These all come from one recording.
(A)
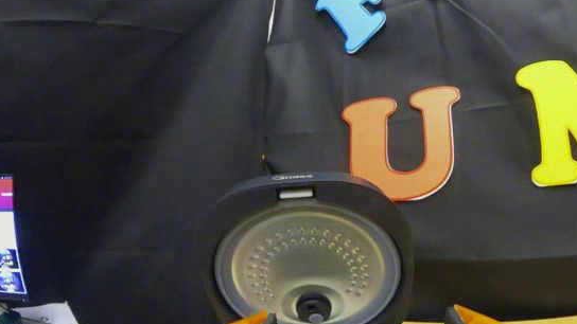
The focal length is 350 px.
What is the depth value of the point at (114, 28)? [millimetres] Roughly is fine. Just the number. 794
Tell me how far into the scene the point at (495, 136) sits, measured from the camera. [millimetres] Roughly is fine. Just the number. 603
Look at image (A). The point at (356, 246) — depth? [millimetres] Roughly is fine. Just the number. 312
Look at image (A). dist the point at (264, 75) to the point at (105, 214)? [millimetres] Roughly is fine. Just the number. 680
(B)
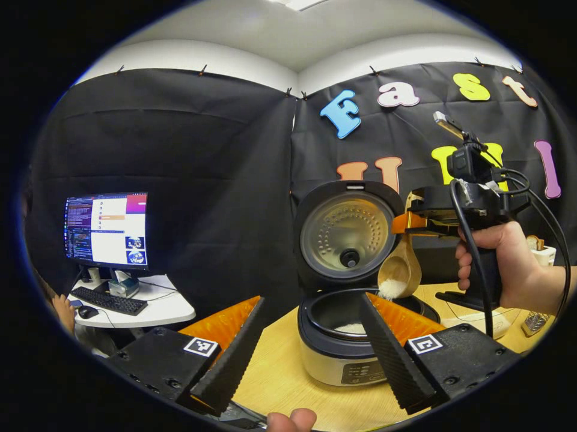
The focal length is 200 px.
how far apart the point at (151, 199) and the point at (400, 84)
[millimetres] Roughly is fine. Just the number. 1321
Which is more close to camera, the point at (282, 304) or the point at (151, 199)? point at (151, 199)
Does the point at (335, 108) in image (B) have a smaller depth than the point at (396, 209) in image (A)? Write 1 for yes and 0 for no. 0
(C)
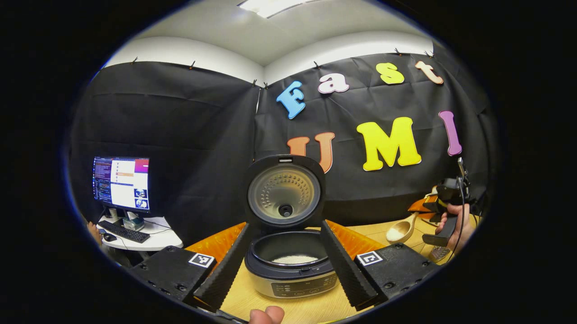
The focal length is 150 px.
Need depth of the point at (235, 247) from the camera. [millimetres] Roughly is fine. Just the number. 93
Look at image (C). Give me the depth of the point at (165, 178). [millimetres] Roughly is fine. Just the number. 596
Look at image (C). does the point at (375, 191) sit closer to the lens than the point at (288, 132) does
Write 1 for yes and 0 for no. 1
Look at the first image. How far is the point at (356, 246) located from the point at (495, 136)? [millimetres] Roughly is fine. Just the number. 488
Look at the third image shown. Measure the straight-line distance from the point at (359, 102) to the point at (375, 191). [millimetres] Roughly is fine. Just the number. 571
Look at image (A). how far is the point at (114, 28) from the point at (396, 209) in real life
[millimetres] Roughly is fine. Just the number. 923
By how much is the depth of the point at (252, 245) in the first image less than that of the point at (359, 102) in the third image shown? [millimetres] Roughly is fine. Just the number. 375
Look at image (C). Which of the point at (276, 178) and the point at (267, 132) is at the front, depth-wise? point at (276, 178)
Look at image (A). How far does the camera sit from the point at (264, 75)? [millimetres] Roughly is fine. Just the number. 1075
